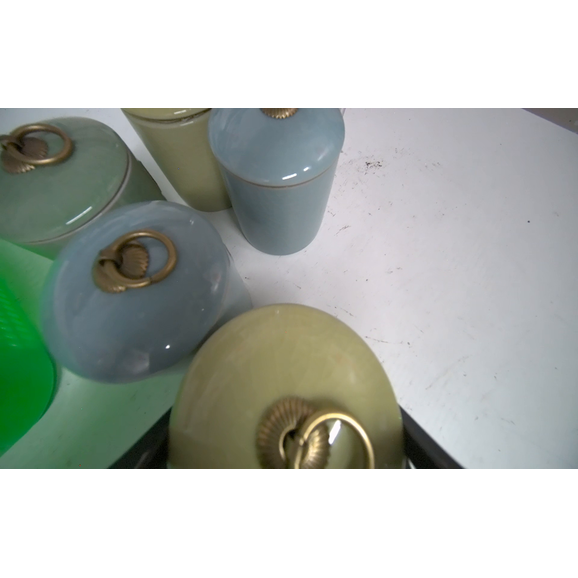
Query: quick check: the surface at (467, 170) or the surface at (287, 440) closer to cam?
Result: The surface at (287, 440)
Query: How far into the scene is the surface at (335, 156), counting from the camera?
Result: 0.114 m
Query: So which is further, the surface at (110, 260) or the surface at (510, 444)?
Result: The surface at (510, 444)
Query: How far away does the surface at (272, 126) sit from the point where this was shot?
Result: 0.104 m
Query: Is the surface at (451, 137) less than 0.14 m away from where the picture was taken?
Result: No
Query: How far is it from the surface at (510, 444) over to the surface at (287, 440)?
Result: 0.185 m
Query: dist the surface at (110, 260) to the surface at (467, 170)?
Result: 0.312 m
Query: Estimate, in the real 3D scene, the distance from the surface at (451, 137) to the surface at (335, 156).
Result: 0.216 m
